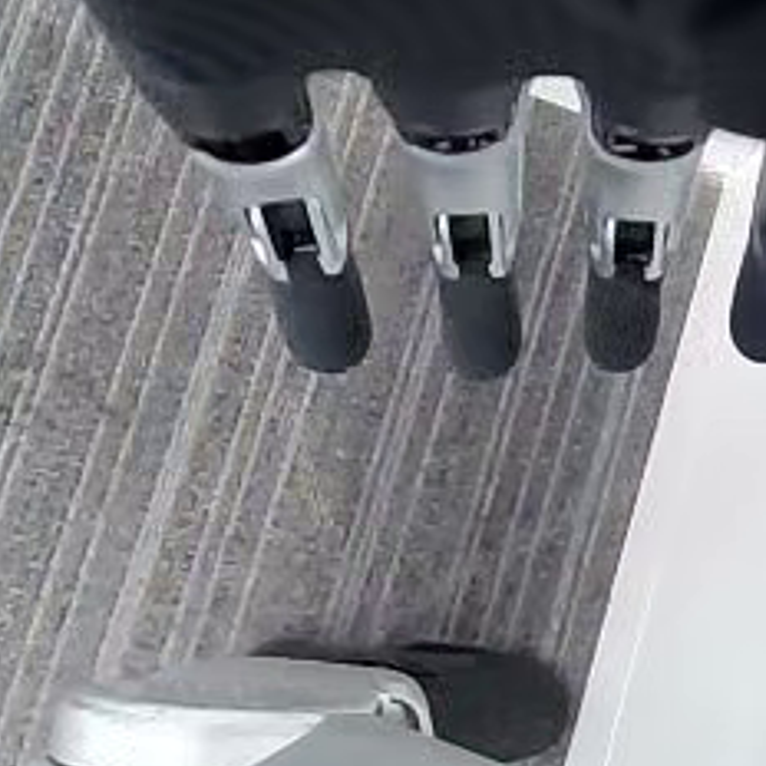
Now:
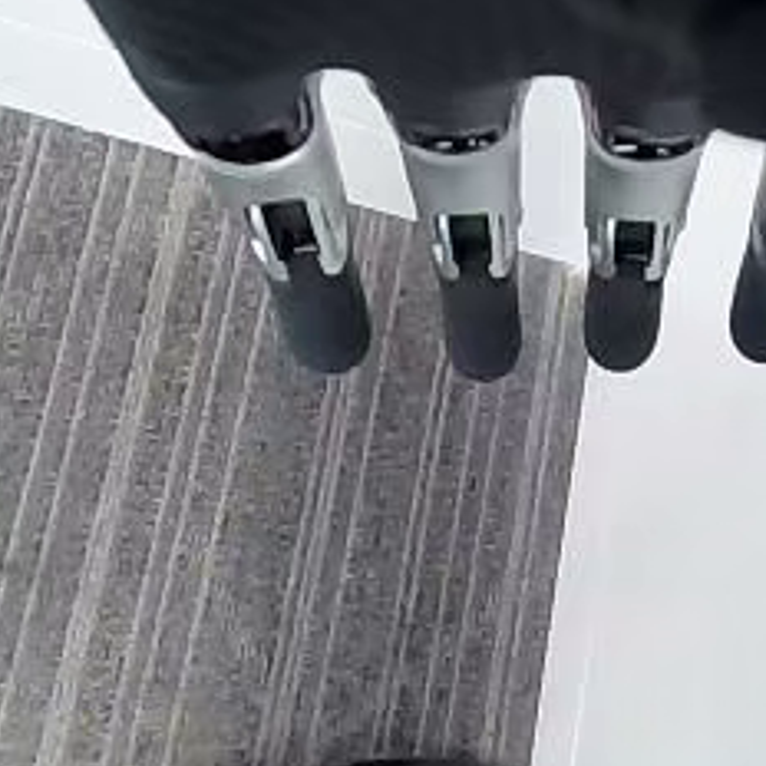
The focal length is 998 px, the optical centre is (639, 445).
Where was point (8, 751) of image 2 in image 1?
[93, 585]
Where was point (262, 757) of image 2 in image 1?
[330, 625]
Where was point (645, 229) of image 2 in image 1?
on the gripper
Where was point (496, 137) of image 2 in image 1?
on the gripper
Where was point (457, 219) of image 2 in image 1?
on the gripper
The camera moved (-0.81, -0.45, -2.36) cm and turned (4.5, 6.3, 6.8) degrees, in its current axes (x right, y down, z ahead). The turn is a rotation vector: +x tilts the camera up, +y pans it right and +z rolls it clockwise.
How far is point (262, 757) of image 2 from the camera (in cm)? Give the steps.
Same point in image 1: (330, 625)
Lens distortion: small
With the camera's turn undone = (330, 625) rotated by (-4.5, -6.3, -6.8) degrees = (228, 761)
Shift in x = 228 - 262 = -34 px
Pixels from centre = 228 - 639 = -411 px
Depth = (focal length * move right - pixels from centre * move ahead) / shift = (998 * (-0.81) - (-411) * (-2.36)) / (-34) = (-808.38 - 969.96) / (-34) = -1778.34 / (-34) = 52.3 cm
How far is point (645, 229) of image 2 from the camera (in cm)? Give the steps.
Same point in image 1: it moves with the camera, so can't triangulate
Estimated depth ≈ 15.3 cm
